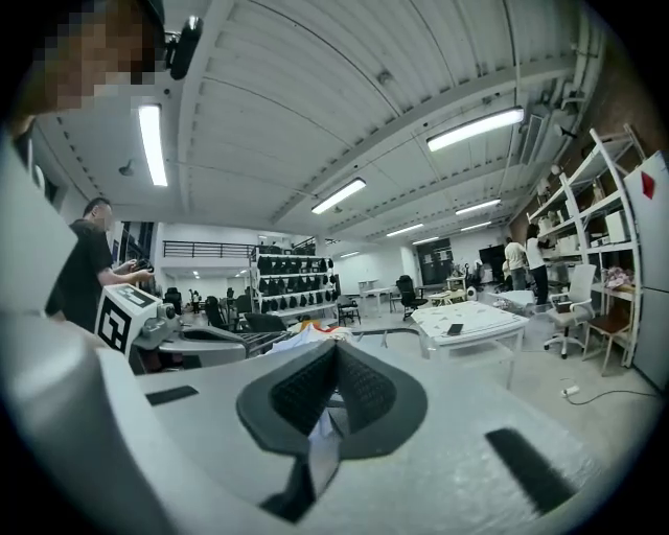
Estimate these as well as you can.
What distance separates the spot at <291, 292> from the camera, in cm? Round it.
334 cm.
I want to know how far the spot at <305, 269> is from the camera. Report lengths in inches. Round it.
147 in.
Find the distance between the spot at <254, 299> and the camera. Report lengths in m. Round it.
3.15 m.
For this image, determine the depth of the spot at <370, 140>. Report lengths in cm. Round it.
168 cm.
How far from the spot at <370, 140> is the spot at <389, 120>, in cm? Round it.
34 cm.
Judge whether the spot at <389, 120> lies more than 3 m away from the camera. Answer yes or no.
No.
